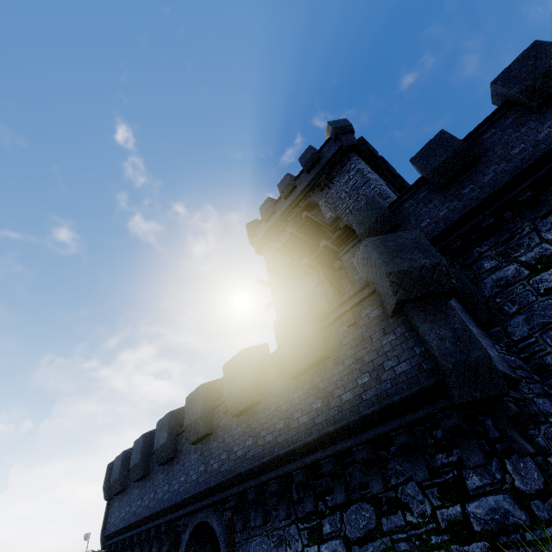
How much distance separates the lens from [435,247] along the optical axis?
8.98 metres

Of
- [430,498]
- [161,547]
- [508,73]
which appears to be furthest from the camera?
[161,547]

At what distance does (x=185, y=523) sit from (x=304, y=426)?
7549 mm

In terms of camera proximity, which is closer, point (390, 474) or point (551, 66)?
point (390, 474)

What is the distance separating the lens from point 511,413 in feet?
15.6

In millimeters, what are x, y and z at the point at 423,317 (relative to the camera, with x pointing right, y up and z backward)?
(2981, -843, -5562)

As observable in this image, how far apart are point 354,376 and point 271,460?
346 cm

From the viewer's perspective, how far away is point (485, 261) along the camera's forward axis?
8062 millimetres

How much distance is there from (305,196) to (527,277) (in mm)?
14519

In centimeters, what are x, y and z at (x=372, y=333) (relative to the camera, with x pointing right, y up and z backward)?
(224, -134, -644)

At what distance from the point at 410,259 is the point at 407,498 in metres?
4.69

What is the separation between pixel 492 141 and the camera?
8.59 meters

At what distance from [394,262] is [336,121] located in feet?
54.9

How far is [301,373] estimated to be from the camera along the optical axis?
754cm

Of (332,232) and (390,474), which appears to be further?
(332,232)

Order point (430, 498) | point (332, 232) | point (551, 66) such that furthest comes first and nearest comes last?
point (332, 232)
point (551, 66)
point (430, 498)

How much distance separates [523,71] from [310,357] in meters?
10.3

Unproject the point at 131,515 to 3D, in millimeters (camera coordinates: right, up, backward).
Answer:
(-6833, -11321, -13055)

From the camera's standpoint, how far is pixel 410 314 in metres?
5.74

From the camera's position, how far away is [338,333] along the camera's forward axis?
7195 mm

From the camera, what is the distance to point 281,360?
25.8 feet

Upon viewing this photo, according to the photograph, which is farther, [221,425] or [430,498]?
[221,425]

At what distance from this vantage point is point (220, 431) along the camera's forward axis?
9781 millimetres
